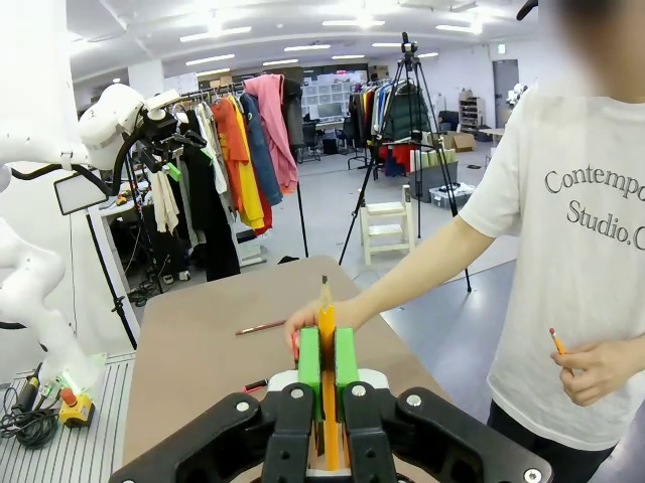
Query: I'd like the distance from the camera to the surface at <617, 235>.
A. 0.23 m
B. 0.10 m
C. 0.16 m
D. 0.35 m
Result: D. 0.35 m
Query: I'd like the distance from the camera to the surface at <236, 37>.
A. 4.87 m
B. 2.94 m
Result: A. 4.87 m
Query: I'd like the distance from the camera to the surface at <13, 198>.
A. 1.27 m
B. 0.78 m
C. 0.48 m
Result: A. 1.27 m
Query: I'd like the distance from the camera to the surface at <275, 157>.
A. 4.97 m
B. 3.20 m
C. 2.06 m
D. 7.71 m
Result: C. 2.06 m
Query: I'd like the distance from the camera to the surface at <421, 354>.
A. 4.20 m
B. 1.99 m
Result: B. 1.99 m
